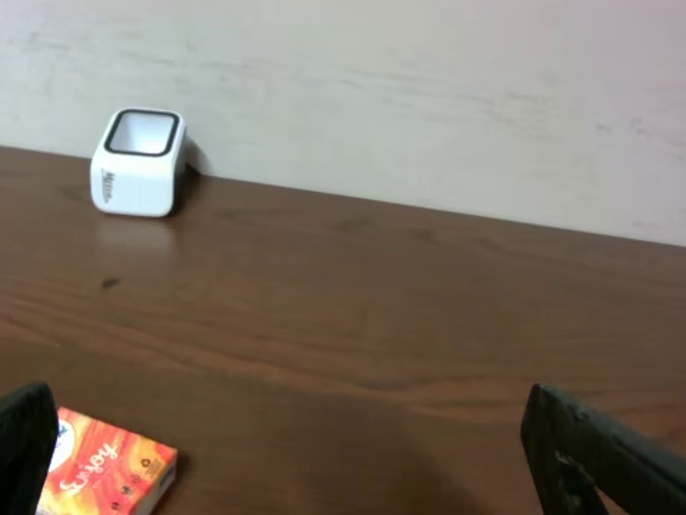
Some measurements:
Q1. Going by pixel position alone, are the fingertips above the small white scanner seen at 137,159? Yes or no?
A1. no

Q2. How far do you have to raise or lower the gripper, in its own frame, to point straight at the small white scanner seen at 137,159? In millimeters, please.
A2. 38 millimeters down

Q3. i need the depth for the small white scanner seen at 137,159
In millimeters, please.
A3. approximately 483 millimeters

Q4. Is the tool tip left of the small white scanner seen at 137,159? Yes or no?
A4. no

